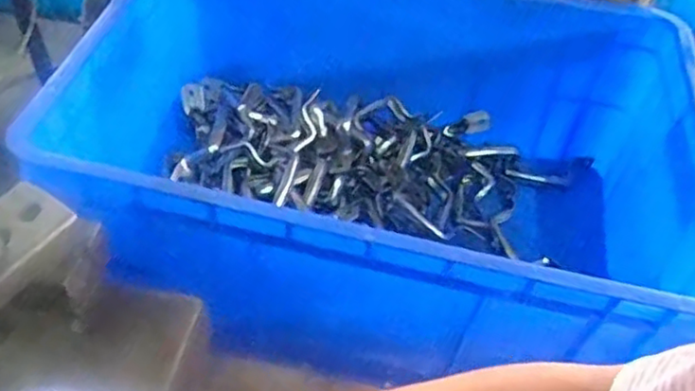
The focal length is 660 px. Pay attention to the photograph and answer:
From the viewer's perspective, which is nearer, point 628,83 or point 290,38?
point 628,83

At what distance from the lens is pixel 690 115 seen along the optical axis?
0.566 meters

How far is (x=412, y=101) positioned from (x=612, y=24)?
221 millimetres

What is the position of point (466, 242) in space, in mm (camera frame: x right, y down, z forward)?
(120, 49, 668)

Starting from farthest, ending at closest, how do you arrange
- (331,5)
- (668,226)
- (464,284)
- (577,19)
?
(331,5)
(577,19)
(668,226)
(464,284)

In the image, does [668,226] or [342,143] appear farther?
[342,143]

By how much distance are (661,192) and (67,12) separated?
1717 mm

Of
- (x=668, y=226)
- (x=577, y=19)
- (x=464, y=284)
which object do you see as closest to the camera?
(x=464, y=284)

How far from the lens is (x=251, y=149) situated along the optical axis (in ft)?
2.139

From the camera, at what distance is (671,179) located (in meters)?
0.587

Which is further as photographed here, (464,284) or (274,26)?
(274,26)

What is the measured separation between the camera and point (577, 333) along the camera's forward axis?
0.453m

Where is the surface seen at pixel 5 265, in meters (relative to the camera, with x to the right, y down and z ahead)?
(-0.196, 0.040, 0.378)

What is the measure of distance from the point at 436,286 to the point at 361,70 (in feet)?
1.149

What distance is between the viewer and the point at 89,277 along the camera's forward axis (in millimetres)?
418

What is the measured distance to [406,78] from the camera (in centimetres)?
72.6

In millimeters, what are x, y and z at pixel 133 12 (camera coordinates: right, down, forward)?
(-203, -172, 634)

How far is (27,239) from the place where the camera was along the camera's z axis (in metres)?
0.394

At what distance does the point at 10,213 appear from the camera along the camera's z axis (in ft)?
1.299

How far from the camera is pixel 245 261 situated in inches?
18.97

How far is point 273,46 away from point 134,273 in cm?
33.7

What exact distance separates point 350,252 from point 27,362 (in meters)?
0.221

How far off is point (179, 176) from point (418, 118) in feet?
0.900
